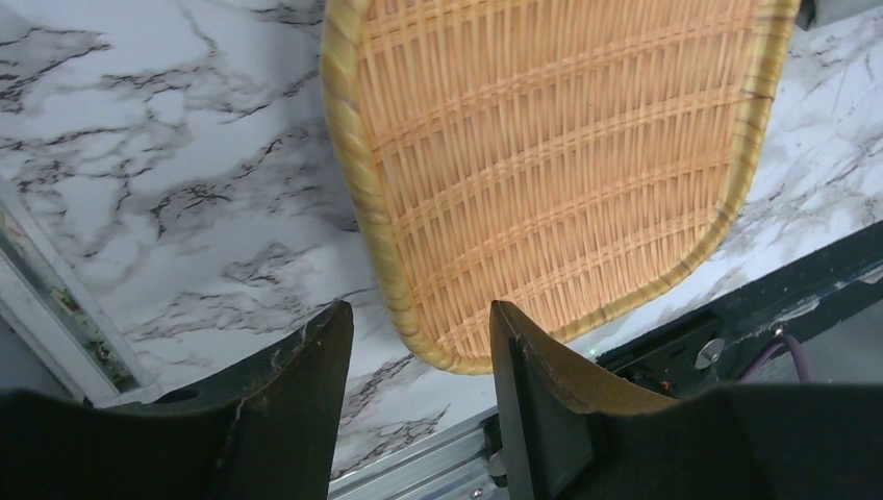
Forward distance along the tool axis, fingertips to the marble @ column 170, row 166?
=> That'd be 3.3cm.
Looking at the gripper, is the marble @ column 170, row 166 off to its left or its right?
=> Going by the photo, left.
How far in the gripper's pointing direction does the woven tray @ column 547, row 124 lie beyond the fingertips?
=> About 7.9cm.
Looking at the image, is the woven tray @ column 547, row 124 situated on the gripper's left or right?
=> Right, no doubt.
